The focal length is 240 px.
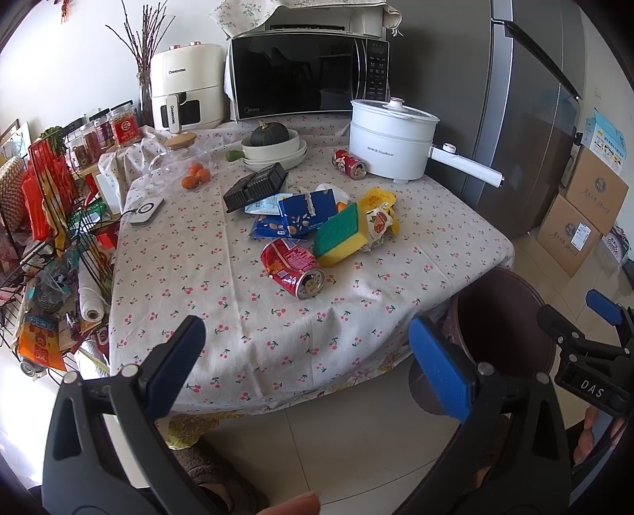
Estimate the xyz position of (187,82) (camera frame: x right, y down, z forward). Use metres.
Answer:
(-0.339, -0.475, 0.513)

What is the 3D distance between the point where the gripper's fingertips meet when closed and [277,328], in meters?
0.16

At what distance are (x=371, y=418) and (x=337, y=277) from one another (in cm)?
36.8

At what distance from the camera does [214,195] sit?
0.52 meters

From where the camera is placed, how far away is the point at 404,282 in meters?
0.32

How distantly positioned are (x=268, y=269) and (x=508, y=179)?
29.97 inches

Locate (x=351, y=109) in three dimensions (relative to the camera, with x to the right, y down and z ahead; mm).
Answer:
(135, -421, 638)

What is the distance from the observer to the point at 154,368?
66 millimetres

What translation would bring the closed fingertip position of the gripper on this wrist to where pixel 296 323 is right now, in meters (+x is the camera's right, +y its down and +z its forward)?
(-0.011, 0.052, 0.148)

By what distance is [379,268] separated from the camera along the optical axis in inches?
13.34

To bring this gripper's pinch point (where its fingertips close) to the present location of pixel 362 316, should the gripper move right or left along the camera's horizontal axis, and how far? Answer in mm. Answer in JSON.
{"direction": "right", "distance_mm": 69}

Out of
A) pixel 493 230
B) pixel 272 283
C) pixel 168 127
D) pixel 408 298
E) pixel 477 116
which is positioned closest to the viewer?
pixel 408 298

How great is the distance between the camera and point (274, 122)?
57.9 cm

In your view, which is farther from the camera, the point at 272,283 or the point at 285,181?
the point at 285,181

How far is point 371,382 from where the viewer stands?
50.5cm

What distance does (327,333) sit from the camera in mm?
285

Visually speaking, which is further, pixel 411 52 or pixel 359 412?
pixel 411 52

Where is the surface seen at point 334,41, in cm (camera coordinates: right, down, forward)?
(7.5, -55.7, 47.3)

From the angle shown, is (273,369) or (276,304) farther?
(276,304)

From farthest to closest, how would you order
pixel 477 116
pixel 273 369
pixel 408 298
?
pixel 477 116, pixel 408 298, pixel 273 369

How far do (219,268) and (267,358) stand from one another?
0.539ft

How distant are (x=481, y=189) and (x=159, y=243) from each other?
80.4 centimetres

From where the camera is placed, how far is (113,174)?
1.802 ft

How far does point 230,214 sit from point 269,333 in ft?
0.90

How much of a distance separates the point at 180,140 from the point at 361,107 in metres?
0.43

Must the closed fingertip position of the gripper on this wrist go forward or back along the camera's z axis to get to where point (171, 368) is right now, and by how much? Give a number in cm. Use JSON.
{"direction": "back", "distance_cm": 5.8}

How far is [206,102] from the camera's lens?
0.58 meters
